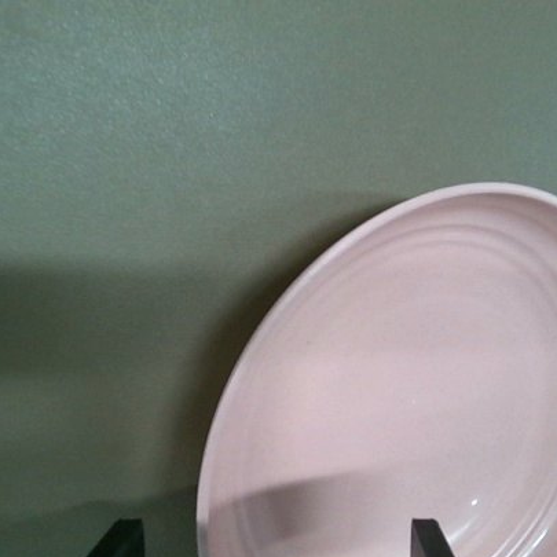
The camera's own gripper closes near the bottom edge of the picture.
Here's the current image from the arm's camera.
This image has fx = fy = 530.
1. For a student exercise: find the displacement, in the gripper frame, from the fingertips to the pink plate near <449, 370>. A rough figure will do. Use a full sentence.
The gripper-frame move from the fingertips to the pink plate near <449, 370> is 6 cm right, 4 cm up and 5 cm forward.
